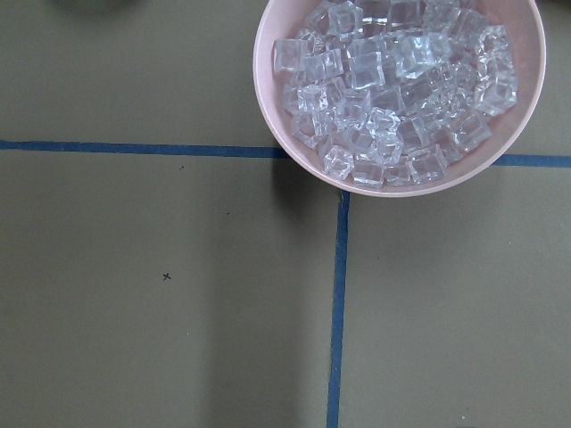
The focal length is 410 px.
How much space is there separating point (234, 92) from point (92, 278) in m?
0.234

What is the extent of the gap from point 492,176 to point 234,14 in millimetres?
294

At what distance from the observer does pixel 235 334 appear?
1.287ft

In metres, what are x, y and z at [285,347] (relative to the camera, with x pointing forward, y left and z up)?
(0.386, 0.001, -0.126)

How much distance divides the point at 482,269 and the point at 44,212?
1.417 ft

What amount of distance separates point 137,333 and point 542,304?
0.374m

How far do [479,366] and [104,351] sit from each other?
1.157ft

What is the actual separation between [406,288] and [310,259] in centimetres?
9.2

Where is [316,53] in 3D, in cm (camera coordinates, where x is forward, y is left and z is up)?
(34.3, -2.5, 13.2)

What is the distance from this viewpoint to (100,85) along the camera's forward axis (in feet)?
1.401

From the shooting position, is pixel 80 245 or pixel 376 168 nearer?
pixel 376 168

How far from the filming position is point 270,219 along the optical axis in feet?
1.299

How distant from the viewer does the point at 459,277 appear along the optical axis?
37.1 centimetres

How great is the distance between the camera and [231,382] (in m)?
0.390

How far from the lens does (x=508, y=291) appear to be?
36.5 centimetres

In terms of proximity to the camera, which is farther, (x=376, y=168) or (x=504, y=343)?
(x=504, y=343)

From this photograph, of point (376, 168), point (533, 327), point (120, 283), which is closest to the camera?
point (376, 168)

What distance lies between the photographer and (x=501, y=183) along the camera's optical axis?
1.221ft

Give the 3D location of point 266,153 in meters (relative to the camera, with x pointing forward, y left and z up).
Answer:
(0.401, 0.020, 0.057)

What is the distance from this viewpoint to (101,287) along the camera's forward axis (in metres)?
0.412

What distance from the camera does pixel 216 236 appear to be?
0.401m

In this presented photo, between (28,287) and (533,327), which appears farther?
(28,287)

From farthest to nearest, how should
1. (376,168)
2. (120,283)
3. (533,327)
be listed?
(120,283) → (533,327) → (376,168)
